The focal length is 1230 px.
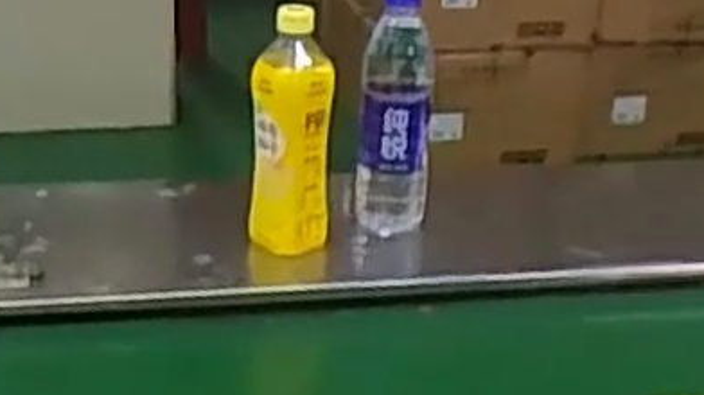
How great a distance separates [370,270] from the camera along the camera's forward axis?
1.188m

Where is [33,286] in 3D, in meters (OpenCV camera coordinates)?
(-0.278, 0.077, 1.056)

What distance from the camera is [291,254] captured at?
1094mm

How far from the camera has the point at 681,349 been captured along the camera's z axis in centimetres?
107.6

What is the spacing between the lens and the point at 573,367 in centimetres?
108.0

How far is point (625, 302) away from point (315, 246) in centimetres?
28.1

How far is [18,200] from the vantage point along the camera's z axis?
1209 mm

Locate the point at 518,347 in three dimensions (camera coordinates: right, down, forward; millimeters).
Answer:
(146, 132, 1085)

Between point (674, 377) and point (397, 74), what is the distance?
361 mm

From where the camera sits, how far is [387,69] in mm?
1124

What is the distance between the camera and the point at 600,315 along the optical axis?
1097 mm

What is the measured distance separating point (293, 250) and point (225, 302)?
8.5 centimetres

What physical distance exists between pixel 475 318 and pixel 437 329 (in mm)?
36

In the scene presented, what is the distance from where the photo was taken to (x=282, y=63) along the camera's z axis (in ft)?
3.534

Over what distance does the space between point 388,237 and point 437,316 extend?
4.71 inches

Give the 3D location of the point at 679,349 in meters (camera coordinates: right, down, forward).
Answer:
(0.283, 0.131, 1.076)

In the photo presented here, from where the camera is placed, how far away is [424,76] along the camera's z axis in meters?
1.117

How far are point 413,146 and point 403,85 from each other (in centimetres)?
5.9
